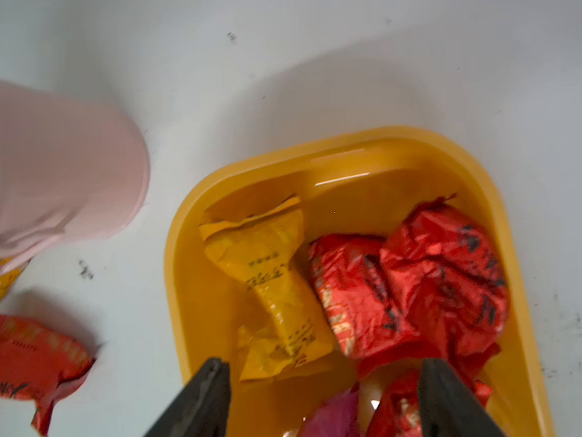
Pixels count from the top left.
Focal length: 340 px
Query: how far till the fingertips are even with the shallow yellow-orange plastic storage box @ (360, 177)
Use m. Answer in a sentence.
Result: Along the tool axis, the shallow yellow-orange plastic storage box @ (360, 177) sits beyond the tool tip by 0.134 m.
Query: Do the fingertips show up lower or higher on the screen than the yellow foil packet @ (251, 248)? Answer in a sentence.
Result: In the frame, the fingertips appear lower than the yellow foil packet @ (251, 248).
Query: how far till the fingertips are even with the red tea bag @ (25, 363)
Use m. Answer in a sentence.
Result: Along the tool axis, the red tea bag @ (25, 363) sits beyond the tool tip by 0.089 m.
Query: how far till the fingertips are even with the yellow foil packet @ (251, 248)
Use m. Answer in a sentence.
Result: Along the tool axis, the yellow foil packet @ (251, 248) sits beyond the tool tip by 0.082 m.
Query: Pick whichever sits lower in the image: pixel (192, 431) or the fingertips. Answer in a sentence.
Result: In the image, pixel (192, 431) appears lower than the fingertips.
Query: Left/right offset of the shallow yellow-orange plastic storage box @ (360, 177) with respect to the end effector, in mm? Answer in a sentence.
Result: I need to move sideways to line up with the shallow yellow-orange plastic storage box @ (360, 177), and the move is 27 mm to the right.
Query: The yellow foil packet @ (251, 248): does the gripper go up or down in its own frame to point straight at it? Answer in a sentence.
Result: For pointing at the yellow foil packet @ (251, 248), the required vertical shift in the gripper's frame is down.
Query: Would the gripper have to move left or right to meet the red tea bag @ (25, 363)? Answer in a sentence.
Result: From the hand's current position, the red tea bag @ (25, 363) is to the left.
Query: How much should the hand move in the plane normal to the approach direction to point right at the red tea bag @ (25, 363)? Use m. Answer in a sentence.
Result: The in-plane displacement from the gripper axis to the red tea bag @ (25, 363) amounts to 0.192 m to the left and 0.113 m down.
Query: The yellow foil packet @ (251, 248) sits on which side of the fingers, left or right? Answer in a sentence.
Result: Aligning the TCP with the yellow foil packet @ (251, 248) requires a shift to the left.
